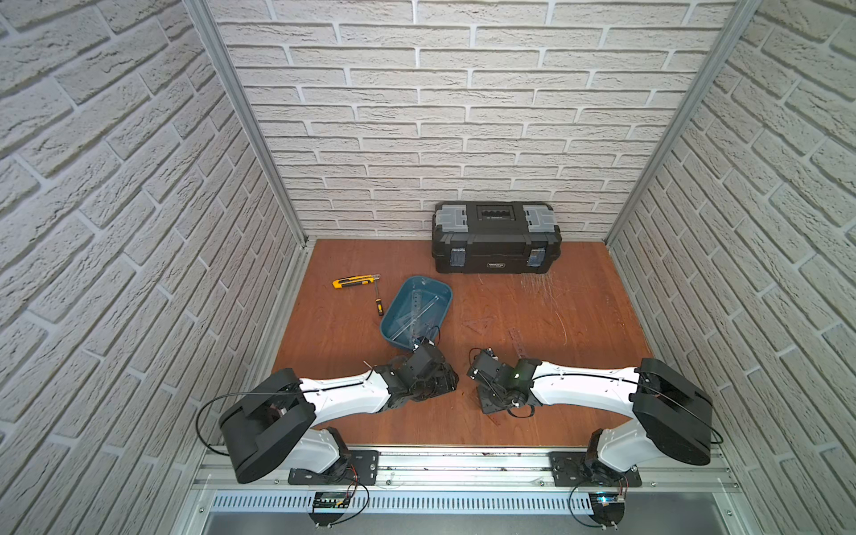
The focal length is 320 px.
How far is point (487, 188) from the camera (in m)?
1.100
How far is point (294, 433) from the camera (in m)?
0.426
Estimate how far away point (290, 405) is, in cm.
47.7
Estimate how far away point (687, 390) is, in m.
0.465
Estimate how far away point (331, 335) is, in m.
0.983
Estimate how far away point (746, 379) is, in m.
0.709
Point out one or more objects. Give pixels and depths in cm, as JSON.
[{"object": "long clear straight ruler", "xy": [433, 301], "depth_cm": 105.1}, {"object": "yellow utility knife", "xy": [347, 281], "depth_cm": 108.9}, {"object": "black plastic toolbox", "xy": [471, 237], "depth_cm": 100.1}, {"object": "small yellow-handled screwdriver", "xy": [378, 301], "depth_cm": 105.0}]
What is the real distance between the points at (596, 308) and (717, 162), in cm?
49.6
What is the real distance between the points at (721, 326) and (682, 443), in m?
0.499
